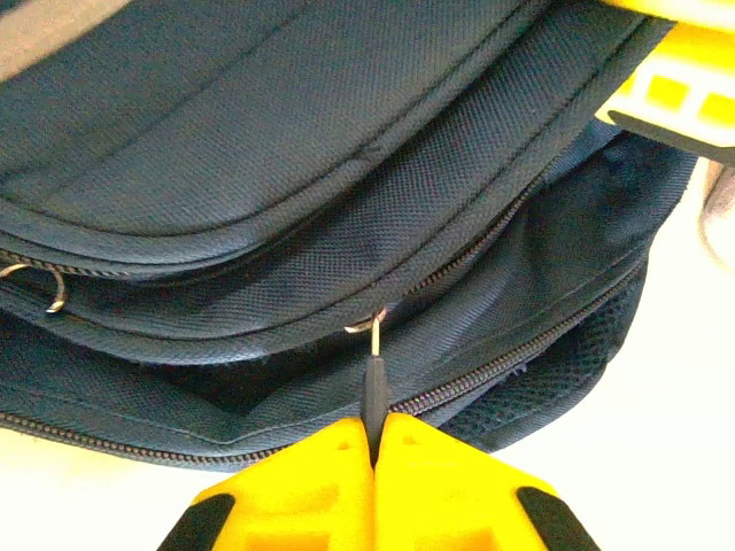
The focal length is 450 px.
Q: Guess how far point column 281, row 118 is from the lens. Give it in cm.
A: 8.9 centimetres.
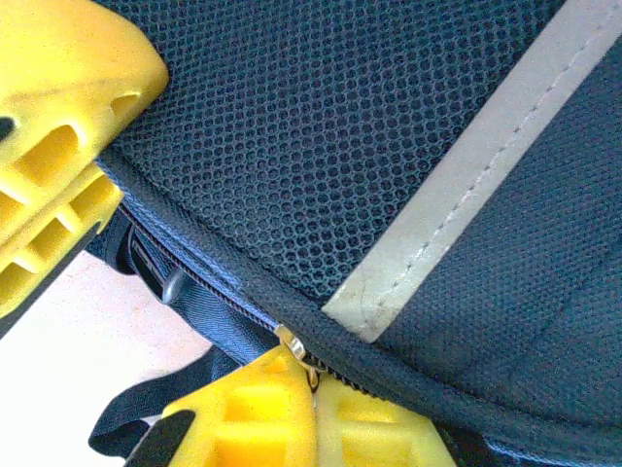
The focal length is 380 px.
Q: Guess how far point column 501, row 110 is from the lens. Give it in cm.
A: 7.4 centimetres.
